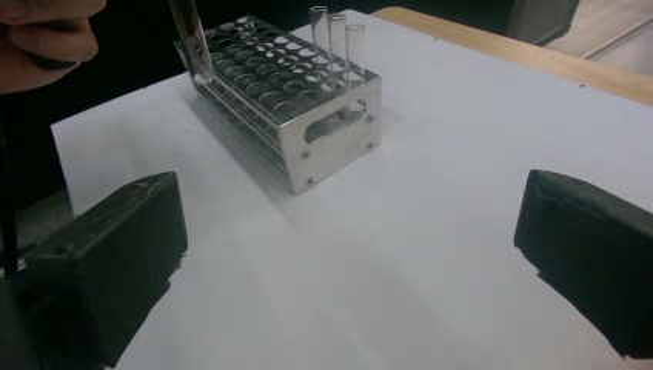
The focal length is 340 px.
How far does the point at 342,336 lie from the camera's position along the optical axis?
0.676 ft

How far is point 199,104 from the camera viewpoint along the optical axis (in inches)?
16.58

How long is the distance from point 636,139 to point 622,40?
82.57 inches

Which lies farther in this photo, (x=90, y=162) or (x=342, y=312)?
(x=90, y=162)

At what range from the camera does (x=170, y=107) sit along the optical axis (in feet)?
1.393

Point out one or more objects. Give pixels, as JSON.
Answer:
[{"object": "held tube", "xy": [190, 39]}]

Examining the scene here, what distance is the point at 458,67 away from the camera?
416 millimetres

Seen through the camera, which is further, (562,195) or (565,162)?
(565,162)

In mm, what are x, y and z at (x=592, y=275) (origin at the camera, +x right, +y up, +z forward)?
(54, -18, 67)

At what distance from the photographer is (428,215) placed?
264 millimetres

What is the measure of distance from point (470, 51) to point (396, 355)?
1.313 ft

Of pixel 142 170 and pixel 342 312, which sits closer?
pixel 342 312

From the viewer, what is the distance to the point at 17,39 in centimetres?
20.5

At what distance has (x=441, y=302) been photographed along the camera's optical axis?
0.702 feet

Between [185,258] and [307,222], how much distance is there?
9.9 centimetres

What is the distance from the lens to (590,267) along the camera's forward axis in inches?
2.64

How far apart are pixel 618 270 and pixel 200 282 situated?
24.0cm

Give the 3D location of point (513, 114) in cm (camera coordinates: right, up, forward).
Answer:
(19.0, 7.1, 33.8)
